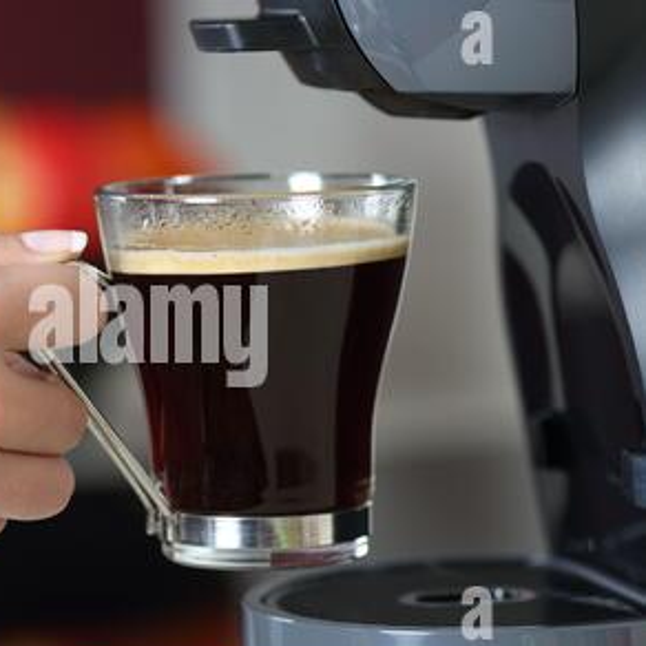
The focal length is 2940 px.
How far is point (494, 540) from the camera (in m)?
1.357
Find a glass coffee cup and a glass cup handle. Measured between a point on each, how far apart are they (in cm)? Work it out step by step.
Glass coffee cup: at (255, 355), depth ≈ 70.3 cm
Glass cup handle: at (109, 432), depth ≈ 71.0 cm
Gap in the image plane ≈ 4.0 cm
Depth gap = 71.0 - 70.3 = 0.7 cm
Total distance = √(gap in the image plane² + depth gap²) = √(4.0² + 0.7²) = 4.1 cm
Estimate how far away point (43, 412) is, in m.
0.697
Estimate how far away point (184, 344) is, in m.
0.709
